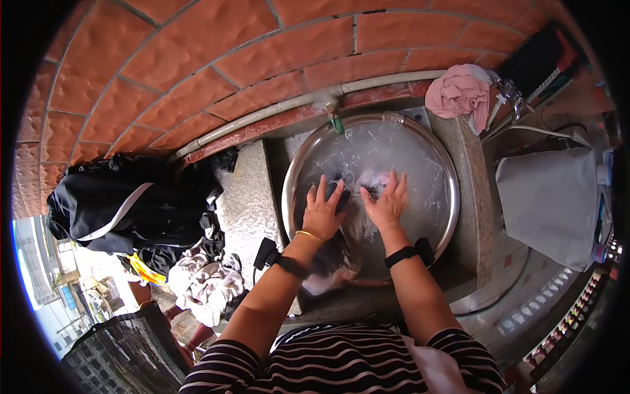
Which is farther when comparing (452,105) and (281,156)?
(281,156)

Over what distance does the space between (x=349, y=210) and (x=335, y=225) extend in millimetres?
102

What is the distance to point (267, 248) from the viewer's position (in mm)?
392

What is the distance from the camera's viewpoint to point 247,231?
0.519m

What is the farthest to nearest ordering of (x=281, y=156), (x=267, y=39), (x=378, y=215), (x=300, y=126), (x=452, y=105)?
(x=281, y=156)
(x=300, y=126)
(x=378, y=215)
(x=452, y=105)
(x=267, y=39)

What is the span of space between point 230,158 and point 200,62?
0.357 m

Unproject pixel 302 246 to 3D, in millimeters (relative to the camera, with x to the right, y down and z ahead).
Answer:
(-36, 104, 398)

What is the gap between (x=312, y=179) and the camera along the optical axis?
538mm

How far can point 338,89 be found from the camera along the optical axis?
371 millimetres

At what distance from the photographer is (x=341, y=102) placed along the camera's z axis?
39.9 centimetres

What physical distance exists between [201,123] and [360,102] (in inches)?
13.78

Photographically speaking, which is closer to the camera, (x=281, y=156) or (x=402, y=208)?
(x=402, y=208)

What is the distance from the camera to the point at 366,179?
0.533 m

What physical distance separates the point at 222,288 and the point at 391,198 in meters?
0.515

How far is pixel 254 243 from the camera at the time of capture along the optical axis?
514mm

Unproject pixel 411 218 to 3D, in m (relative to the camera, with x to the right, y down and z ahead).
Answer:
(0.261, 0.069, 0.538)

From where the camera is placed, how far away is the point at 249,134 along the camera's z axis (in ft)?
1.412

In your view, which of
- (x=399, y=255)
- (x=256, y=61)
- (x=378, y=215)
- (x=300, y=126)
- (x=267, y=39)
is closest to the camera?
(x=267, y=39)

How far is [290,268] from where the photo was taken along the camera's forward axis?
368 mm

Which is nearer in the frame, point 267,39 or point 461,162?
point 267,39

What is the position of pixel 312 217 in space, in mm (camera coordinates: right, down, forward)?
(-19, 53, 461)

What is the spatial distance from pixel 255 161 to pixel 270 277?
12.37 inches

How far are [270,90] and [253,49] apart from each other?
130 mm
